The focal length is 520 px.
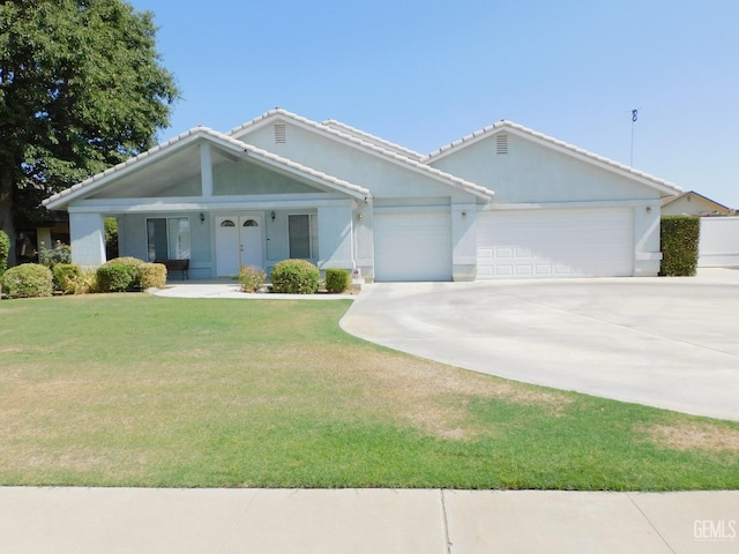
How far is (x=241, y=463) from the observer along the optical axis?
3.78m

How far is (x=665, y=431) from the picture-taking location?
4199 mm

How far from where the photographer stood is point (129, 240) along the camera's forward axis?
19797mm

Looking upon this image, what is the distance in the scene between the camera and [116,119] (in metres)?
23.0

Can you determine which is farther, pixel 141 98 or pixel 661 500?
pixel 141 98

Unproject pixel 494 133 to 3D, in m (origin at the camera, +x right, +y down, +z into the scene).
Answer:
(4.55, -5.22, 18.78)

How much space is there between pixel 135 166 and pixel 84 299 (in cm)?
487

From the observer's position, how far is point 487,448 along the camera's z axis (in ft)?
12.9

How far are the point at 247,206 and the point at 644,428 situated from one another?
1408 centimetres

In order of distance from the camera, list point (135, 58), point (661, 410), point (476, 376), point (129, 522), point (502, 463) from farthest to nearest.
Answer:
point (135, 58) → point (476, 376) → point (661, 410) → point (502, 463) → point (129, 522)

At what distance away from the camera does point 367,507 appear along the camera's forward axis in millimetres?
3207

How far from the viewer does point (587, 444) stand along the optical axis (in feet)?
13.0

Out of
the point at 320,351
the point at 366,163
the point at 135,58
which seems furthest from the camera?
the point at 135,58

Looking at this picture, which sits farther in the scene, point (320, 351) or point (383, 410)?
point (320, 351)

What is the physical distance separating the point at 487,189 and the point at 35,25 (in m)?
17.7

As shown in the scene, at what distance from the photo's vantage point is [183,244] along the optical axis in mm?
19922

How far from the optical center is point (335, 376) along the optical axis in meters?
6.02

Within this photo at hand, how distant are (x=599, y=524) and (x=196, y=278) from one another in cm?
1845

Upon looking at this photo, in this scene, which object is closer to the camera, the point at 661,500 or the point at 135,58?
the point at 661,500

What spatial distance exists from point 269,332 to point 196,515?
567 centimetres

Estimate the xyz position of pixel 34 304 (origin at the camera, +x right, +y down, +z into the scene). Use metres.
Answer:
(-8.48, 0.69, 13.09)

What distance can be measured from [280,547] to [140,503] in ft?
3.54

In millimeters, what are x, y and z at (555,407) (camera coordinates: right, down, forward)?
(1733, 1218, 4809)
